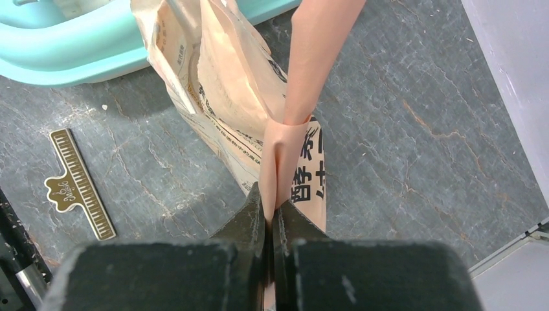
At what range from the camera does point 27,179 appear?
0.342 meters

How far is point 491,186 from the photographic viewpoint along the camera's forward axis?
1.488 ft

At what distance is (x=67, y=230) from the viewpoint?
1.146ft

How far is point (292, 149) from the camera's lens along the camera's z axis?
0.087 metres

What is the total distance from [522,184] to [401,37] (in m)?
0.320

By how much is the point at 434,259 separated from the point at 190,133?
36.8cm

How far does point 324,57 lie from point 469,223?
503mm

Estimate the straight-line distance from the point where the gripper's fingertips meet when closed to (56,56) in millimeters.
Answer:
242

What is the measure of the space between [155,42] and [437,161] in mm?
431

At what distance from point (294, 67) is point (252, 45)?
51mm

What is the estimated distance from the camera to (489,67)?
451mm

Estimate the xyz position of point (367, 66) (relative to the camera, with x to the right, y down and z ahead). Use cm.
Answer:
(14.1, -13.4, 41.7)

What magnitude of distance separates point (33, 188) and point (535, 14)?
697 millimetres

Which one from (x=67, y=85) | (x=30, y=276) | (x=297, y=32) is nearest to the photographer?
(x=297, y=32)

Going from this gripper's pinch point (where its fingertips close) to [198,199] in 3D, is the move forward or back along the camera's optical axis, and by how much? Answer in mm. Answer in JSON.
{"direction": "forward", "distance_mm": 227}

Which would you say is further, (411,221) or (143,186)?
(411,221)

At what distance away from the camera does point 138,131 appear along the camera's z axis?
1.193 ft

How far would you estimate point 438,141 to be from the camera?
1.433ft

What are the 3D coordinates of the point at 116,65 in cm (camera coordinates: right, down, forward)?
(-15.2, -8.8, 26.9)

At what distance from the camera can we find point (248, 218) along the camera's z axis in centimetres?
9.5

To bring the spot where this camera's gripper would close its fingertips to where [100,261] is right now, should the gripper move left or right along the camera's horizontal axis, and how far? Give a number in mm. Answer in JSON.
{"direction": "left", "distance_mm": 19}

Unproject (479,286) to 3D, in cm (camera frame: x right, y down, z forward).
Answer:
(33.5, 21.3, 45.0)

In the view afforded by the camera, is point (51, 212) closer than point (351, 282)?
No

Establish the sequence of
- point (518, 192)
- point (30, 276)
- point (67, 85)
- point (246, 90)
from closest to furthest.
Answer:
point (246, 90) < point (67, 85) < point (30, 276) < point (518, 192)

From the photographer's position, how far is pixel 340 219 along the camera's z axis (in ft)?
1.346

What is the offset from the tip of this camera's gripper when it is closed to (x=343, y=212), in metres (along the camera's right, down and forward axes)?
(0.105, 0.066, 0.261)

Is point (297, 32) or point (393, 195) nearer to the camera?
point (297, 32)
